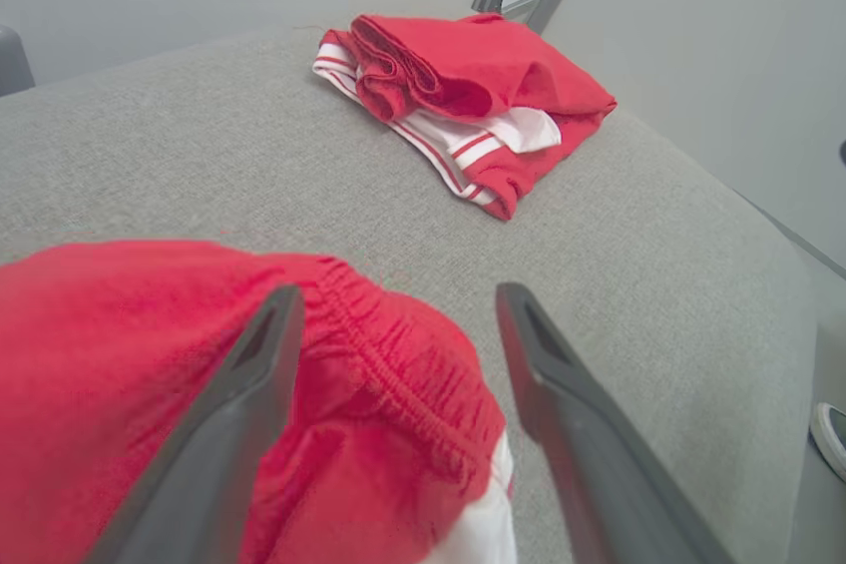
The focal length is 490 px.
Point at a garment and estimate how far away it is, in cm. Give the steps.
Location: (467, 70)
Endpoints: (389, 18), (556, 164)
Span in the image = √((556 − 389)² + (164 − 18)²) = 222 px
Actual span ≈ 14.8 cm
Depth = focal length × actual span ÷ span in the image = 490 × 14.8 ÷ 222 = 32.7 cm
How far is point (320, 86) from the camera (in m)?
0.335
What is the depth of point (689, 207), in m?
0.392
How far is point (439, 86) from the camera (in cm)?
29.8
